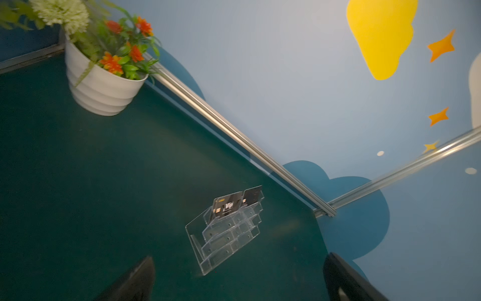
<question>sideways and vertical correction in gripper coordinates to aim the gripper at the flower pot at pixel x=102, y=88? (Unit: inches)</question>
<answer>Shift 9.2 in left and 2.3 in up.</answer>
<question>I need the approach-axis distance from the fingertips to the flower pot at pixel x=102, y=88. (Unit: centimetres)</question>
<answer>Roughly 24.9 cm ahead of the tips.</answer>
